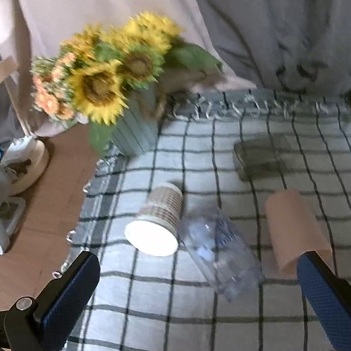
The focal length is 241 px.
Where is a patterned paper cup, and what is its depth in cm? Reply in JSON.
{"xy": [156, 220], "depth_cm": 30.1}
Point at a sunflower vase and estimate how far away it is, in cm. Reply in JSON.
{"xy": [119, 103], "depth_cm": 30.4}
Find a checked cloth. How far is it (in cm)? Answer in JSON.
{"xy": [200, 329], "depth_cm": 26.6}
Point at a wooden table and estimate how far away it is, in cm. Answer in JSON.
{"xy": [32, 232], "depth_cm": 39.3}
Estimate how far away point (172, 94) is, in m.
0.55
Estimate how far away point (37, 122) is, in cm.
59.4
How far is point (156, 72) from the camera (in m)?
0.30
